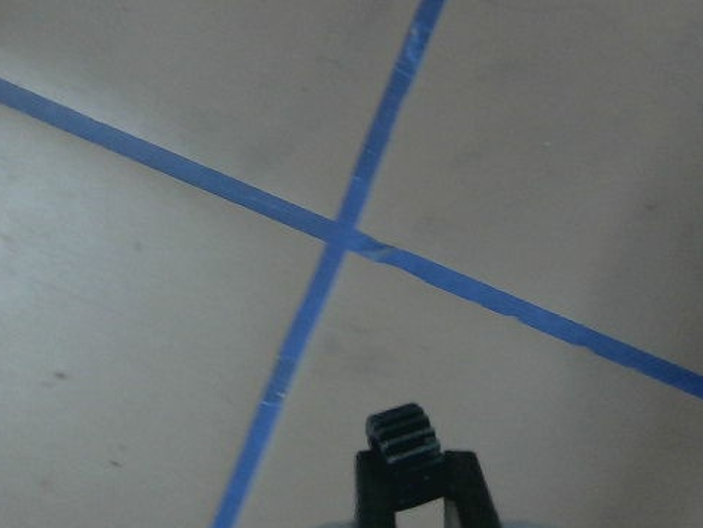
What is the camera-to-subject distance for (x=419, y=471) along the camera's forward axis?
15.1cm

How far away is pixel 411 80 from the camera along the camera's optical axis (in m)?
0.30

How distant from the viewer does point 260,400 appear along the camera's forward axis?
1.052ft

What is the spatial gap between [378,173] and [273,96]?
0.188 feet

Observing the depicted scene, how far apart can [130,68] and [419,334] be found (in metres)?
0.17

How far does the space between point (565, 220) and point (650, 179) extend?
42 millimetres

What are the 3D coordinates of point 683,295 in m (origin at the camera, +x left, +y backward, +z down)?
(-0.152, -0.311, 0.015)

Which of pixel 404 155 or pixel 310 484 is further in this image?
pixel 310 484

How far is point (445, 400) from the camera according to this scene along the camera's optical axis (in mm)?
319

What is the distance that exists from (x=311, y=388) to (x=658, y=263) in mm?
168

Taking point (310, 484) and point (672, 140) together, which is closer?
point (672, 140)

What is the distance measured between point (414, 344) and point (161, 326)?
0.12 m

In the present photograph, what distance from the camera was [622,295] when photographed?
1.022ft

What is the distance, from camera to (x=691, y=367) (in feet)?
1.03

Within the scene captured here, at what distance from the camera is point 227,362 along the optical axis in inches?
12.54

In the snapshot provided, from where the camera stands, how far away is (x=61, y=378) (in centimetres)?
32.1

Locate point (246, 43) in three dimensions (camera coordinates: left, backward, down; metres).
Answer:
(0.046, -0.299, -0.097)

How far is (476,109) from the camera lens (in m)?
0.30

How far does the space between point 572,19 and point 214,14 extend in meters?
0.16

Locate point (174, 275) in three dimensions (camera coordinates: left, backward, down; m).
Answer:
(0.080, -0.314, 0.005)
